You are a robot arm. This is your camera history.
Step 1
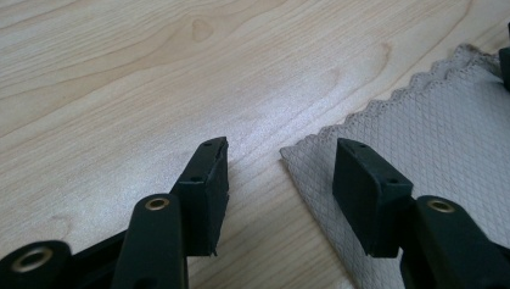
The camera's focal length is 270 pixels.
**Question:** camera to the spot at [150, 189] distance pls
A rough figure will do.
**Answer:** 11cm

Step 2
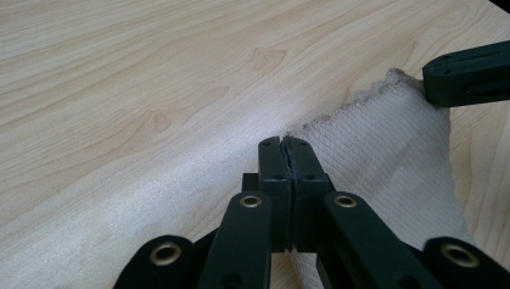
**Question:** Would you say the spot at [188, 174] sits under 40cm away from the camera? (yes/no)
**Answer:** Yes

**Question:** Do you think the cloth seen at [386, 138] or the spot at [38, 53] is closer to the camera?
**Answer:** The cloth seen at [386, 138]

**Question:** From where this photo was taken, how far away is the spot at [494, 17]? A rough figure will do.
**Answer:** 32cm

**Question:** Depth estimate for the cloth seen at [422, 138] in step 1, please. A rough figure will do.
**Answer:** 12cm

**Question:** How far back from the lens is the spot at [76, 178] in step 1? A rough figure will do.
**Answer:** 11cm

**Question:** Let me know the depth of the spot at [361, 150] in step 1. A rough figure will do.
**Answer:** 8cm

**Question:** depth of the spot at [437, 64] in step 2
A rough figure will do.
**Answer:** 14cm

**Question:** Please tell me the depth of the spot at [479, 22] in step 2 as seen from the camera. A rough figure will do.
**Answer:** 31cm

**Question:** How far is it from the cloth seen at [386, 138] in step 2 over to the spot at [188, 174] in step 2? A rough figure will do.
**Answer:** 12cm

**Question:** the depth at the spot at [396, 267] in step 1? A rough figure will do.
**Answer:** 9cm

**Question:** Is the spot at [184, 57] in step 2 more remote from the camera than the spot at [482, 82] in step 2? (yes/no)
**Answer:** Yes

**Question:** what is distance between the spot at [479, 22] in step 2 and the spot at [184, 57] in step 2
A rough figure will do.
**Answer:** 35cm

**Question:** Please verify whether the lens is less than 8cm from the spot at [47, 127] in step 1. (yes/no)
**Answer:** No

